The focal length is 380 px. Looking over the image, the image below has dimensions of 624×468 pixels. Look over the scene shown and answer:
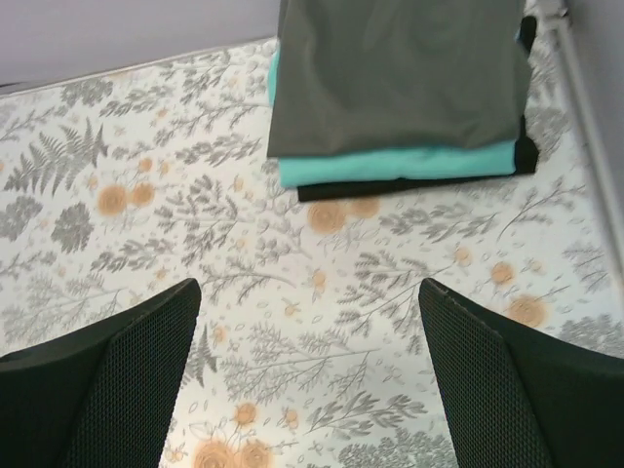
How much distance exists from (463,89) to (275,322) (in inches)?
10.60

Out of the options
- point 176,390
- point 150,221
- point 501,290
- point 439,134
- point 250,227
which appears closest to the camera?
point 176,390

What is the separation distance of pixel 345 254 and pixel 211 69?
0.952ft

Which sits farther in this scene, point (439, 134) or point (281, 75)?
point (281, 75)

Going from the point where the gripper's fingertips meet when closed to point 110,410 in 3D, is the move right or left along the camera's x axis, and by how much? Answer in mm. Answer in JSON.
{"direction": "left", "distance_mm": 43}

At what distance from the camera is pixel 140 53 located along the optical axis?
1.635 feet

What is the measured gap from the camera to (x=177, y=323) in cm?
12.4

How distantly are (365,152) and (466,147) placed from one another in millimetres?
87

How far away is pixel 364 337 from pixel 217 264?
170 mm

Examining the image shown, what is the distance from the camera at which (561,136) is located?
36.5 centimetres

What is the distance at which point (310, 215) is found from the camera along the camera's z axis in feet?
1.310

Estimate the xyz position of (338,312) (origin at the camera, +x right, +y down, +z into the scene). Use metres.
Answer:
(0.025, 0.072, 0.370)

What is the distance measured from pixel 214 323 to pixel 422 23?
0.344 m

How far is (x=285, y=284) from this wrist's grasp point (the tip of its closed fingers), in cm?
24.2

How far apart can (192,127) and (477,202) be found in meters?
0.330

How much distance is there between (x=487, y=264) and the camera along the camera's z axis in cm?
35.2

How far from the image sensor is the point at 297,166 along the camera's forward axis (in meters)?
0.377

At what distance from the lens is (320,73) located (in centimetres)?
35.8

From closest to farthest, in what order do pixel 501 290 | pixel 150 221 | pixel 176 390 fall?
pixel 176 390 → pixel 501 290 → pixel 150 221

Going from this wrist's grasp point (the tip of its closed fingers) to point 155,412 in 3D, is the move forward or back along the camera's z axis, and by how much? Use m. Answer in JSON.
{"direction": "back", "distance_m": 0.042}

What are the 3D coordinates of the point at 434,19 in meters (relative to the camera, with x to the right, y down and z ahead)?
(0.106, -0.190, 0.330)

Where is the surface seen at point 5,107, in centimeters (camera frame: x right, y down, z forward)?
(-43.1, -18.3, 53.2)

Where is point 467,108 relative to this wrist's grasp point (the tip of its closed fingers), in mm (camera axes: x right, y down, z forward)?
(126, -123, 156)

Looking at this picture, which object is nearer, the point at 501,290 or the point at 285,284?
the point at 501,290

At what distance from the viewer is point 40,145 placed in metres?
0.502

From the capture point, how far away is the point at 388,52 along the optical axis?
0.342m

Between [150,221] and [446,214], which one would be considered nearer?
[446,214]
